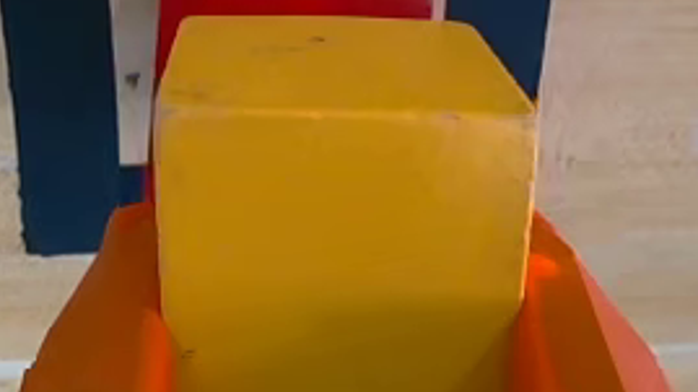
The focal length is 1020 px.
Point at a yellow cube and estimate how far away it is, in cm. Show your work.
Pixel: (341, 159)
Endpoints: (159, 221), (528, 221)
Apparent size = 528 - 159 = 369 px
Real size ~ 4.2 cm
Distance = focal length * real size / apparent size = 1020 * 4.2 / 369 = 11.6 cm
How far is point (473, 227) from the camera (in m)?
0.116
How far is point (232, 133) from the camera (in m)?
0.111
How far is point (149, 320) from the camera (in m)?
0.118
